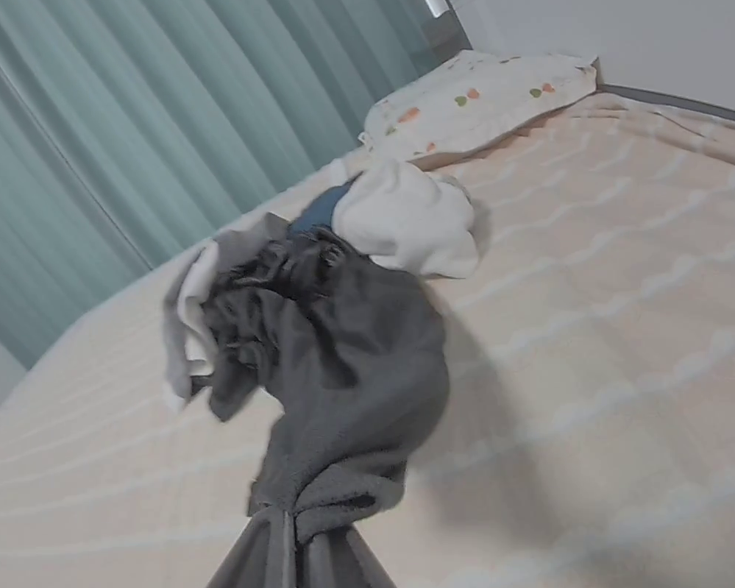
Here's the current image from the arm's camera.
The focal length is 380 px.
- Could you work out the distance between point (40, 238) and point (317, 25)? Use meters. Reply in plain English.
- The distance of point (40, 238) from point (317, 25) is about 1.8 metres.
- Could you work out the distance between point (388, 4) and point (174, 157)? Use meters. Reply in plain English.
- The distance of point (388, 4) from point (174, 157) is about 1.1 metres.
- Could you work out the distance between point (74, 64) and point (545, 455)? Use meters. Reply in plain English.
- The distance of point (74, 64) from point (545, 455) is about 2.0 metres.
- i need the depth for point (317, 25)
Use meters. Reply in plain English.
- From where the picture was taken, point (317, 25) is about 1.3 metres away.
